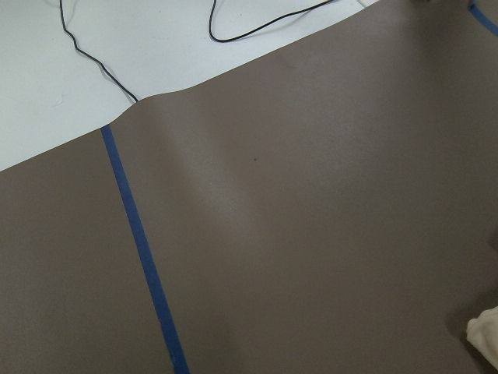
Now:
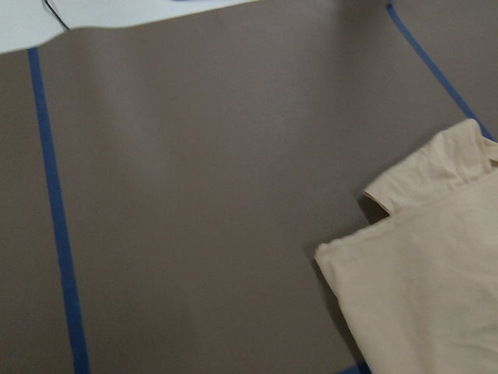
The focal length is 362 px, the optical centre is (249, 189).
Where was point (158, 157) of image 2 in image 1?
[249, 225]
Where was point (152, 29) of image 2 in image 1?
[216, 84]
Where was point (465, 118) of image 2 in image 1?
out of view
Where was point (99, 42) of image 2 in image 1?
[168, 108]
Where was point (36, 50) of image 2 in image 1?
[108, 127]
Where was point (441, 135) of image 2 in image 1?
out of view
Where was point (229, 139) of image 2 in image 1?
[321, 193]
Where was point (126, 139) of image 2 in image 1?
[212, 210]
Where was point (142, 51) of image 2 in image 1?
[211, 110]
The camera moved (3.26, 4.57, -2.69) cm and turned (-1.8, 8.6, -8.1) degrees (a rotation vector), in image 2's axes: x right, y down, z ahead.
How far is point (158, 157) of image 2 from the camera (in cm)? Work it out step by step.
In image 1: (249, 225)
Lens distortion: small
With the camera's turn undone = (249, 225) rotated by (1.8, -8.6, 8.1) degrees = (190, 210)
Disparity in y = 210 - 157 = 53 px
Pixels from centre = 210 - 189 = 21 px
Depth = (focal length * move down - pixels from centre * move ahead) / disparity = (362 * 4.57 - 21 * (-2.69)) / 53 = (1654.34 - (-56.49)) / 53 = 1710.83 / 53 = 32.3 cm
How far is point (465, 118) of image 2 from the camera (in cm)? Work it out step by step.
In image 1: out of view, so can't triangulate
Estimated depth: about 36.4 cm
